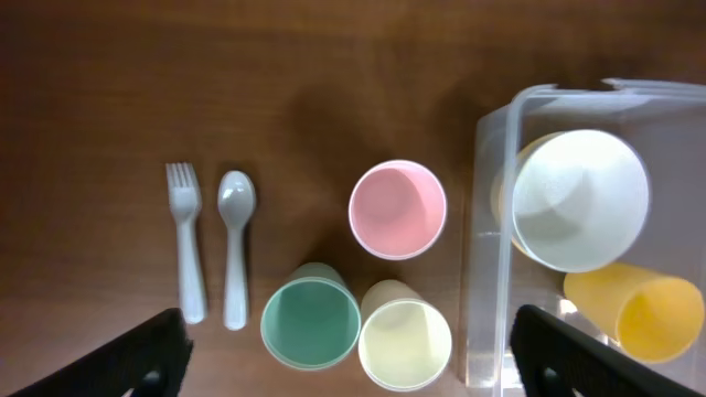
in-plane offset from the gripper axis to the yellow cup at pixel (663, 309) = Right: 267 millimeters; down: 148 millimeters.
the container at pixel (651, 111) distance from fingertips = 365 millimeters.
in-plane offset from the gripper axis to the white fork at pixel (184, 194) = Left: 165 millimeters; down: 76 millimeters.
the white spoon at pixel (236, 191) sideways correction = Left: 114 millimeters.
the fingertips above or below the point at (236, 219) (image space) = Below.
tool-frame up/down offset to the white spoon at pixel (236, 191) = Down: 73 millimeters.
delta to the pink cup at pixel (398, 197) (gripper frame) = Right: 40 millimeters; down: 67 millimeters; forward: 217 millimeters.
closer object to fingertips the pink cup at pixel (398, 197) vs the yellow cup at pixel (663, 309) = The pink cup.
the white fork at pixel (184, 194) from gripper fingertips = 302 millimeters.
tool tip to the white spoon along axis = 243 millimeters.
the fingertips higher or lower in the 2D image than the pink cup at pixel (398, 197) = Lower.
